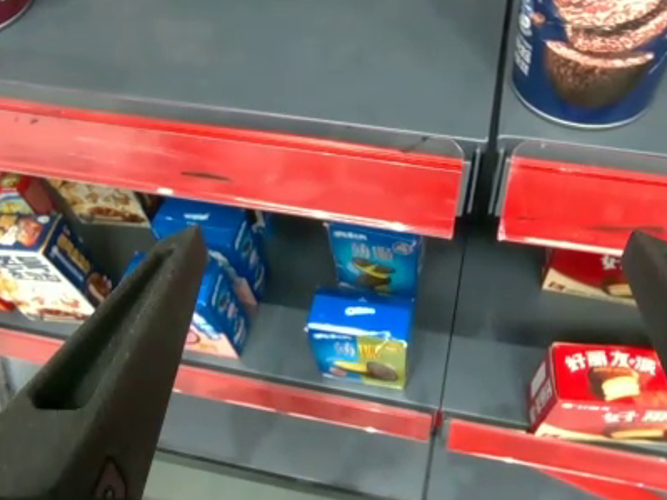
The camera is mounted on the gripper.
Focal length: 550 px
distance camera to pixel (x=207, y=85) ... 29 centimeters
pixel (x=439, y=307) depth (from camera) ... 68 centimeters
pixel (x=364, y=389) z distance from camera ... 63 centimeters
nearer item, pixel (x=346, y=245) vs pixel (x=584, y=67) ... Pixel (x=584, y=67)
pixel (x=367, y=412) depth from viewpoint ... 63 centimeters
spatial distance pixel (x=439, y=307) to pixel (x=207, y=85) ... 46 centimeters
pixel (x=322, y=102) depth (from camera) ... 28 centimeters
